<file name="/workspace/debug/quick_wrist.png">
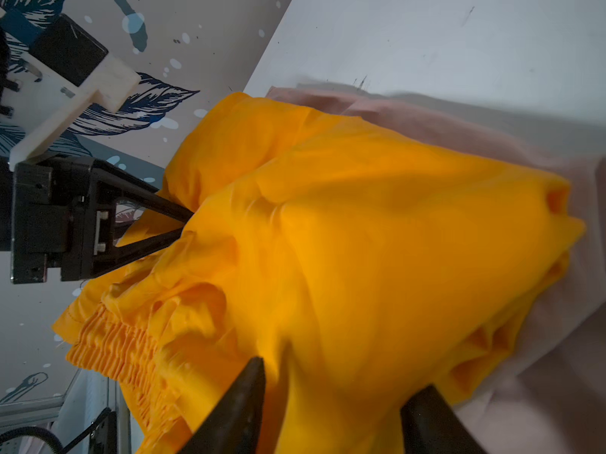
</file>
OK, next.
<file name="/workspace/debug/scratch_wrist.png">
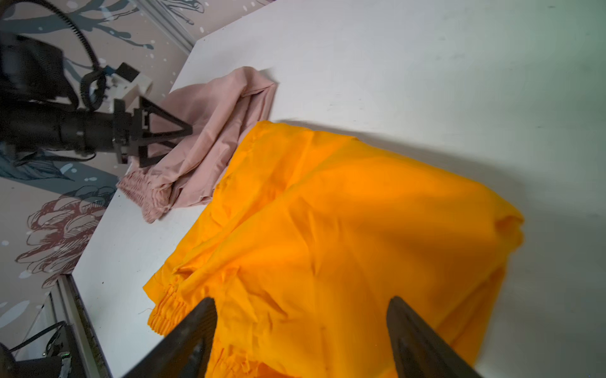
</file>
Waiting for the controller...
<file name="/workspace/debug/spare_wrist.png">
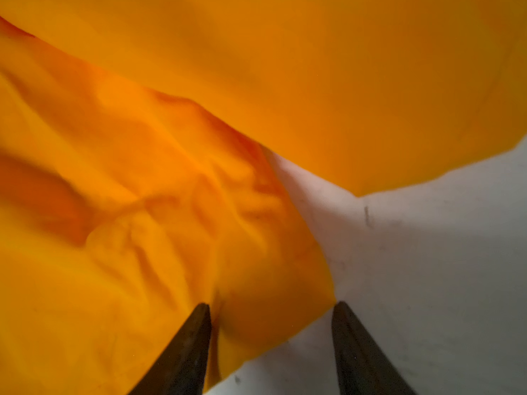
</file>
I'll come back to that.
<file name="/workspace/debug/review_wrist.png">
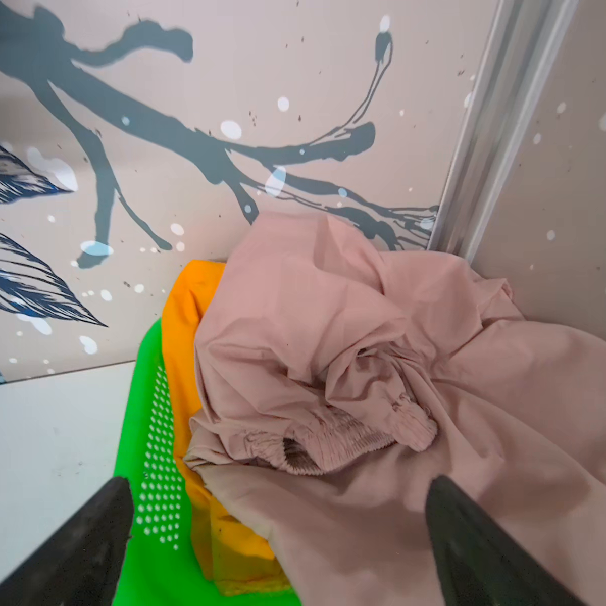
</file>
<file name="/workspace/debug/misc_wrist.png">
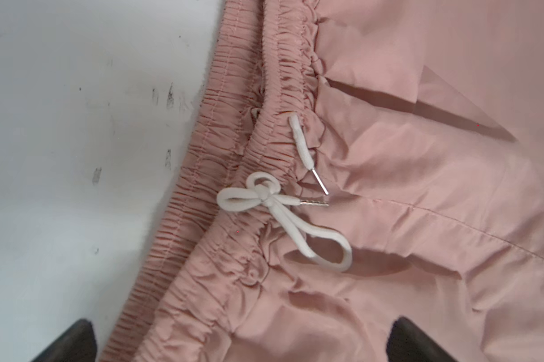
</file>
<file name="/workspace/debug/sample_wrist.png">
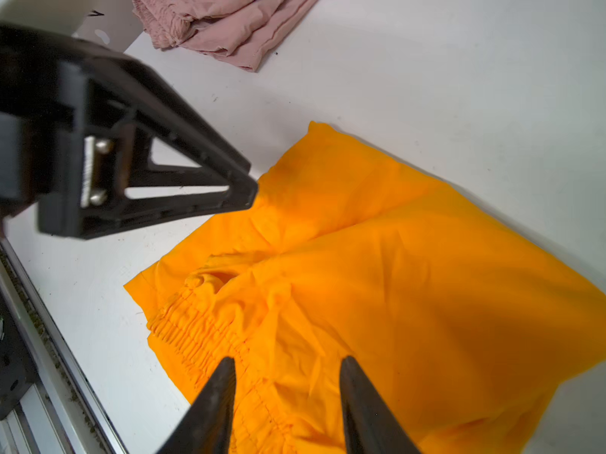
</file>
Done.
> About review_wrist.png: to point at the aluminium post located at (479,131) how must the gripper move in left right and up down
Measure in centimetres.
right by 19.6 and up by 7.3
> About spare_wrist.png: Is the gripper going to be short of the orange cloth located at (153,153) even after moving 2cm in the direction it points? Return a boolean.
true
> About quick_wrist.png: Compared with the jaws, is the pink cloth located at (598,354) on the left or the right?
right
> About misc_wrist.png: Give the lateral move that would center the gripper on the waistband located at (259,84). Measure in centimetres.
right by 1.5
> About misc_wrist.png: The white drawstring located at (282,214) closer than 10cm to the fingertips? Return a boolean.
true
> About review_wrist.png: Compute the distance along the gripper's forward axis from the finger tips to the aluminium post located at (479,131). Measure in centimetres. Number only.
29.6
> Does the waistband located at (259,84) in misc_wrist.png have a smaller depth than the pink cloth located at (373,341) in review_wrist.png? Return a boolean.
true
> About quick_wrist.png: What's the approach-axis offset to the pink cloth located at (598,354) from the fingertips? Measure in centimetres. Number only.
0.6
